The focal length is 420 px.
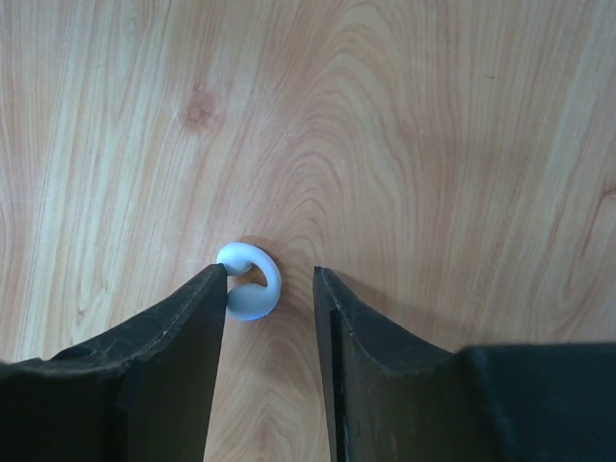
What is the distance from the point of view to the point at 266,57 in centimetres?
14.8

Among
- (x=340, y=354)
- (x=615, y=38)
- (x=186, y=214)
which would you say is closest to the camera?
(x=340, y=354)

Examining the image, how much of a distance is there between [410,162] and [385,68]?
3.3cm

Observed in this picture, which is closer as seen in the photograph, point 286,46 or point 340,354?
point 340,354

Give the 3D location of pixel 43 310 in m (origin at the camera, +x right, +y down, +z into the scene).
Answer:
(-0.118, 0.035, 0.179)

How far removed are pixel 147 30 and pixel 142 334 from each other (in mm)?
124

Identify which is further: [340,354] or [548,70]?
[548,70]

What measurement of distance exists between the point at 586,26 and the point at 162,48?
0.14 m

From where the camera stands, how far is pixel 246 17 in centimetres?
14.7

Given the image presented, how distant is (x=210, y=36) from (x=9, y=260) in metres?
0.13

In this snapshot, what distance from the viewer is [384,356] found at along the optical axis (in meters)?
0.07

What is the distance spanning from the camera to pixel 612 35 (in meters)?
0.13

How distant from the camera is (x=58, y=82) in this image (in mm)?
165

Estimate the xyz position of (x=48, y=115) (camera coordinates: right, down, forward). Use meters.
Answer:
(-0.108, -0.048, 0.167)

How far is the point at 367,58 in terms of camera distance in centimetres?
14.2

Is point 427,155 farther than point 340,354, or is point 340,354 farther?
point 427,155

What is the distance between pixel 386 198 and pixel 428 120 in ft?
0.10

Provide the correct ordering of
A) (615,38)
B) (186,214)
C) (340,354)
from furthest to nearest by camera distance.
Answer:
1. (186,214)
2. (615,38)
3. (340,354)

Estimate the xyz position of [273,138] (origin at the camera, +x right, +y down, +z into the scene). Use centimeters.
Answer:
(-1.3, -3.4, 15.1)

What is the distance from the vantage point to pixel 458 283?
14.4cm

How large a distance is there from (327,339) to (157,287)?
88 mm

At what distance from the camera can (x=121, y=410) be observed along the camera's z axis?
5.4 centimetres

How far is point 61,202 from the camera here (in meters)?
0.17
